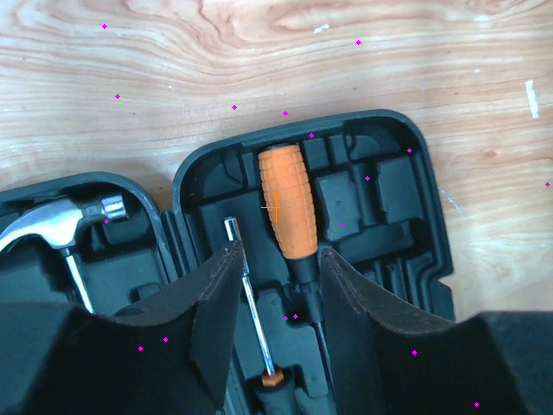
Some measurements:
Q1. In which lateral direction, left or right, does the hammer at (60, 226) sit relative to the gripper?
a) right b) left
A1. b

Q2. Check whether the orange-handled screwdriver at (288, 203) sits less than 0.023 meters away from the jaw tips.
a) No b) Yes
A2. a

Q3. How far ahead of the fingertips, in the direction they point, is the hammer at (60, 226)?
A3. 0.020 meters

